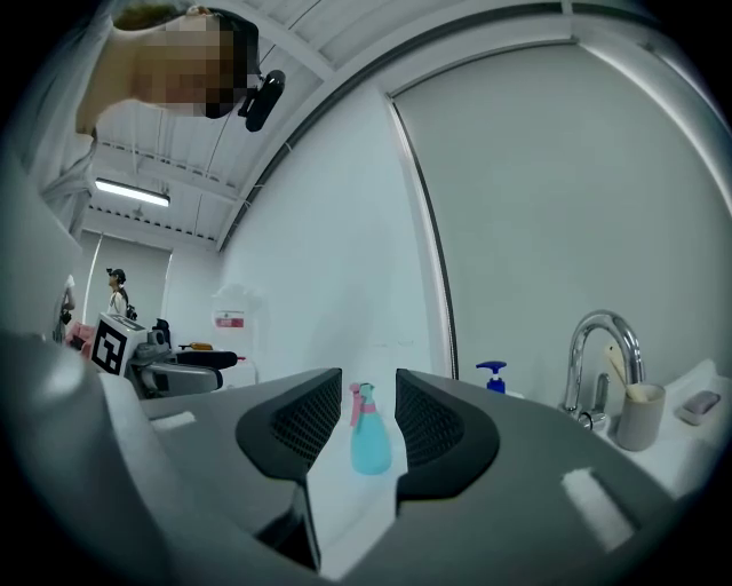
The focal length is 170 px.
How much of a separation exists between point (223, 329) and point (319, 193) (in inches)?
37.56

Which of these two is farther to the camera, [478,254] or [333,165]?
[333,165]

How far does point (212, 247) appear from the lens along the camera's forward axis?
9.289 ft

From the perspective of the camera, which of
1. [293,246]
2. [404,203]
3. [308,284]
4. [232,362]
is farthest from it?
[293,246]

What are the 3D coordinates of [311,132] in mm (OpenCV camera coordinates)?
(-477, -1341, 1140)

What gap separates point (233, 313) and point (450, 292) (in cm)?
114.3

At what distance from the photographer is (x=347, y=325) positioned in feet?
1.75

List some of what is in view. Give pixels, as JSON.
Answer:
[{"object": "cup", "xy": [639, 414]}, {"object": "spray bottle", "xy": [368, 436]}]

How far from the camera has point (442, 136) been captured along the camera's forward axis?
588 millimetres

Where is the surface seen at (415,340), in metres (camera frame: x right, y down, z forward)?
(0.115, 0.124, 0.395)

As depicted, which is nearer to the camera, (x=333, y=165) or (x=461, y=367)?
(x=461, y=367)

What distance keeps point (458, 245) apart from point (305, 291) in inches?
23.45

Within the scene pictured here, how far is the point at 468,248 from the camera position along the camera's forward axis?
18.84 inches

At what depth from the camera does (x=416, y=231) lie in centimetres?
45.1

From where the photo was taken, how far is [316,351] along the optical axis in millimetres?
603

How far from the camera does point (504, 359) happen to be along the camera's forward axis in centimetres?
36.6

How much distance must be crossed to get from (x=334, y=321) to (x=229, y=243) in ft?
10.24

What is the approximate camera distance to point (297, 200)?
3.057 ft
